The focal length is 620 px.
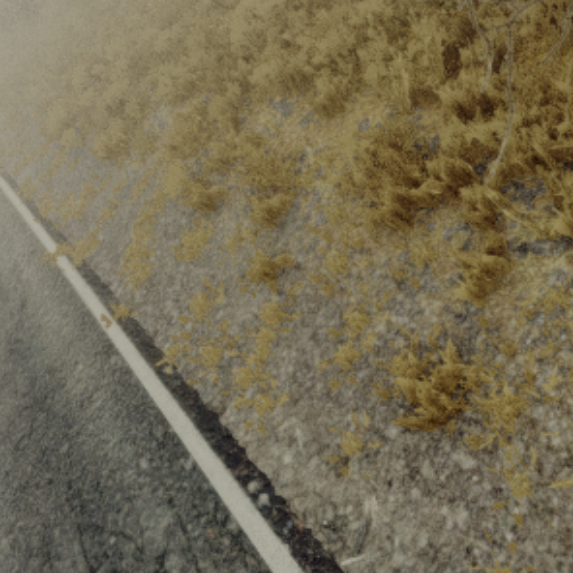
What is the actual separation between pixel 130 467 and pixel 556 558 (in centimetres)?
391

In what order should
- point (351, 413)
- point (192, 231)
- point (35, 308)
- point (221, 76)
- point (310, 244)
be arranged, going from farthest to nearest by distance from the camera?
point (35, 308) > point (221, 76) > point (192, 231) > point (310, 244) > point (351, 413)

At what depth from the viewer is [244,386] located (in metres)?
5.69

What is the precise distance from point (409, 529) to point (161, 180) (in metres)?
6.25

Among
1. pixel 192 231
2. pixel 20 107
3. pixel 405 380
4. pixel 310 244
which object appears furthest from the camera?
pixel 20 107

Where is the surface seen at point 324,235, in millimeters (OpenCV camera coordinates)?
(339, -499, 5688)

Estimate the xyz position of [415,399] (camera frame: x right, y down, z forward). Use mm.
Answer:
(846, 718, 4276)

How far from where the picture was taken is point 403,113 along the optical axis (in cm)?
580

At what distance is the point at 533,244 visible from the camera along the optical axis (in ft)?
14.0

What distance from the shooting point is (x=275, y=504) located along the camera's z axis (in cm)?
483

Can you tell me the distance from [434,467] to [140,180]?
6.62 m

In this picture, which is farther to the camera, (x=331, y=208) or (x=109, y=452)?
(x=109, y=452)

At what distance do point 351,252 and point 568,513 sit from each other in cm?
265

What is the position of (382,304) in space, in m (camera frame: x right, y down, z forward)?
(0.75, 0.11, 4.99)

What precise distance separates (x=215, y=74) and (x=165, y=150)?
4.32 ft

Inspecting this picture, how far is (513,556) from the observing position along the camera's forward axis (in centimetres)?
362

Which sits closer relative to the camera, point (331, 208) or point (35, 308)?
point (331, 208)

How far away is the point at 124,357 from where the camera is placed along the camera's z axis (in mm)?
7159

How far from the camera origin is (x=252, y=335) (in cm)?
593

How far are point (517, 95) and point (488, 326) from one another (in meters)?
1.75

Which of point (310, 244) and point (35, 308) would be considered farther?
point (35, 308)

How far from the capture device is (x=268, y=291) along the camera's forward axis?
6.10 m

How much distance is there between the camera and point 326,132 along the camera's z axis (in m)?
6.57
